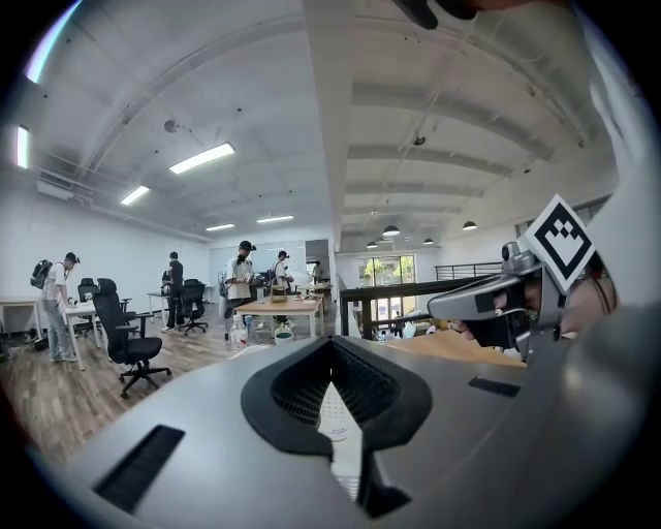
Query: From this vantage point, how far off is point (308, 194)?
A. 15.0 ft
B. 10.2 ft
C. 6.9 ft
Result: A
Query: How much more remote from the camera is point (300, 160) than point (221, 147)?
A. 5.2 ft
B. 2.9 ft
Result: A
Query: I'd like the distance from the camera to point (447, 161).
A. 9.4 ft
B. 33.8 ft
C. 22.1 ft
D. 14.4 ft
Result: A
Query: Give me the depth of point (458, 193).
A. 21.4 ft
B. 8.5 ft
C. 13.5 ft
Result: C
